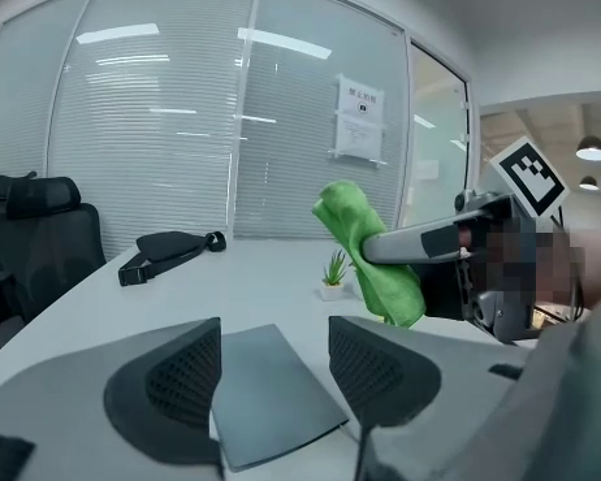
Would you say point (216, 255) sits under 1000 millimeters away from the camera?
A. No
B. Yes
B

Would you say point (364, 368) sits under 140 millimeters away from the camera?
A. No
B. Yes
B

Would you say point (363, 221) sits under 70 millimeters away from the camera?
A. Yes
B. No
B

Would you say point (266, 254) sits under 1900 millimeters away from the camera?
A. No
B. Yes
B

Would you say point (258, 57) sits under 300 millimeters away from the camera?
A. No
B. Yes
A

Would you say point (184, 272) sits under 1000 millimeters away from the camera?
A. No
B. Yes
B

